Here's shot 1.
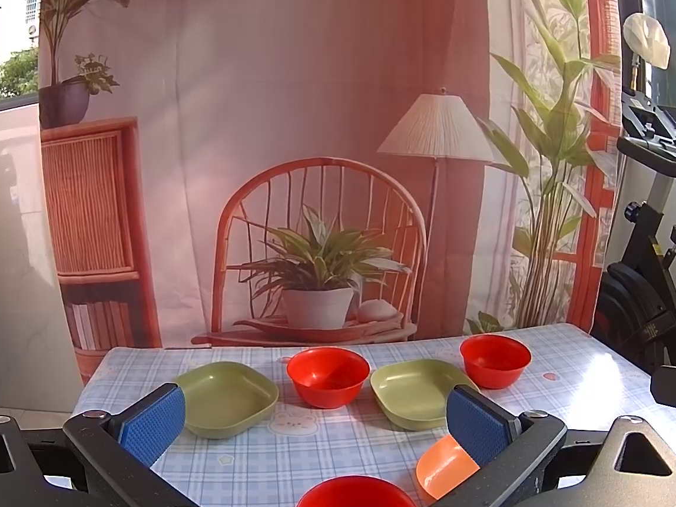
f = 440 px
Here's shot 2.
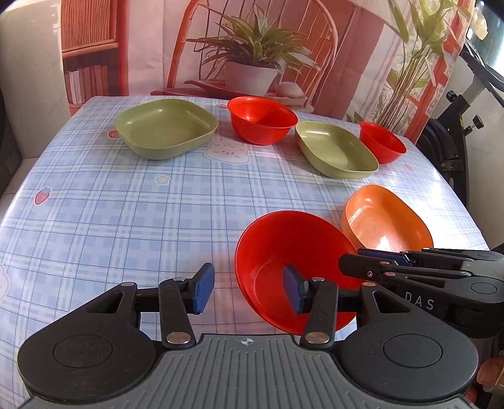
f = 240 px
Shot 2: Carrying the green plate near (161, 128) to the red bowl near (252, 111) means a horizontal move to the right in the frame.
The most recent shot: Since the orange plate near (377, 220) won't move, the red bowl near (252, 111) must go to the right in the image to meet it.
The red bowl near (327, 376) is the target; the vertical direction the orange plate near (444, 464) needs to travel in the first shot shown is up.
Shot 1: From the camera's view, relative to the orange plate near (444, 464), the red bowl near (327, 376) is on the left.
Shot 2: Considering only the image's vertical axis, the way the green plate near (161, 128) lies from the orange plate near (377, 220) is up.
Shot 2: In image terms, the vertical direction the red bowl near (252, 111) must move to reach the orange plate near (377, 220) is down.
